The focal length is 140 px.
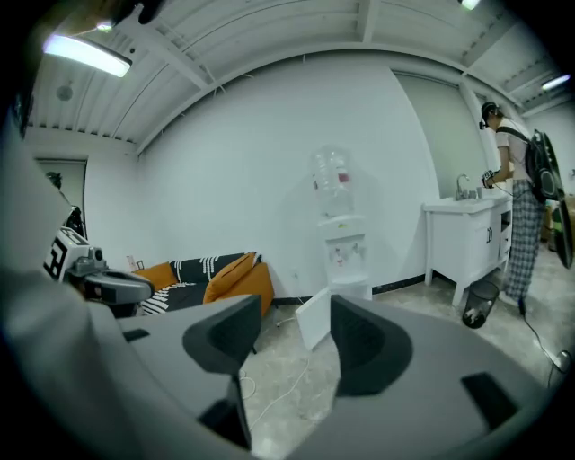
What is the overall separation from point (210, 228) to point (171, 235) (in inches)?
34.08

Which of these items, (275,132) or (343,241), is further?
(275,132)

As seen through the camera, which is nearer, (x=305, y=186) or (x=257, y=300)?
(x=257, y=300)

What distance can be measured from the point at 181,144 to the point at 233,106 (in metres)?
0.955

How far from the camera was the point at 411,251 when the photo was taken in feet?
3.320

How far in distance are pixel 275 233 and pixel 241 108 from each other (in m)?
1.479

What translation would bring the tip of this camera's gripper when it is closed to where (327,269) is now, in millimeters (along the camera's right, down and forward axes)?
(244, 212, 736)

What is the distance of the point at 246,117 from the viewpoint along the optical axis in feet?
3.935

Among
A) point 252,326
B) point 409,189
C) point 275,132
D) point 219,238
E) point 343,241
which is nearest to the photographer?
point 252,326

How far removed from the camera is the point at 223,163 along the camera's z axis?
1.308 meters

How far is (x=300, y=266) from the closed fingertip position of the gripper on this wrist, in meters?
1.199

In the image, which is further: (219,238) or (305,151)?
(219,238)

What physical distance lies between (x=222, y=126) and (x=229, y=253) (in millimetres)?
1493

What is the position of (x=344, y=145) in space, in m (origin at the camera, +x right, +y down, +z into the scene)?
(0.472, -0.730, 1.041)

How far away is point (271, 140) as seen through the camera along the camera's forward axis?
3.843 feet

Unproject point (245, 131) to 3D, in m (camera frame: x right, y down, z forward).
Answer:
(-0.474, -1.018, 1.219)

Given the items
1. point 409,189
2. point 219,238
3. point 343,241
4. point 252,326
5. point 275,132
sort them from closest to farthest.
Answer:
1. point 252,326
2. point 343,241
3. point 409,189
4. point 275,132
5. point 219,238

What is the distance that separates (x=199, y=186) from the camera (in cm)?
141.1

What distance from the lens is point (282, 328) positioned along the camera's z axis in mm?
1039

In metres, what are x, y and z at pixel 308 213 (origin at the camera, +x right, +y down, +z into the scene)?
(0.157, -0.130, 1.182)

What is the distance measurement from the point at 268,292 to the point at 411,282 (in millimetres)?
1436

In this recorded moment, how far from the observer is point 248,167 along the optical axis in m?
1.251

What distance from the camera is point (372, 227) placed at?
1079mm

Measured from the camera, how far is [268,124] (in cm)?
116.0

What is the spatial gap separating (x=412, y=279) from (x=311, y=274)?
1.047 meters

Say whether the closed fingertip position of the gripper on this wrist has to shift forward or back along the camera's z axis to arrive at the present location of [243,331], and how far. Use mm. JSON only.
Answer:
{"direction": "back", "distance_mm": 39}

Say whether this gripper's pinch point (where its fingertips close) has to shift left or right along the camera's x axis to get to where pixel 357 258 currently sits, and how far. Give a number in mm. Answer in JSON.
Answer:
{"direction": "right", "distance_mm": 431}
